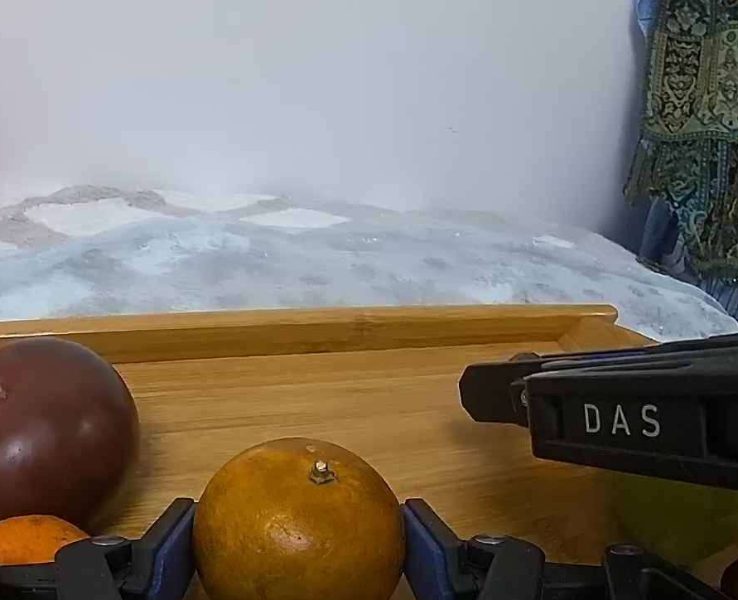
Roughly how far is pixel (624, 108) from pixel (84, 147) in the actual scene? ~60.2 cm
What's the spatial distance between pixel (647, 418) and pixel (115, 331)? ~19.9 cm
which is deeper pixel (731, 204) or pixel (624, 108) Pixel (624, 108)
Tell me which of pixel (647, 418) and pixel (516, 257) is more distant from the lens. Pixel (516, 257)
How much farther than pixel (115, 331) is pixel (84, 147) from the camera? ~26.8 cm
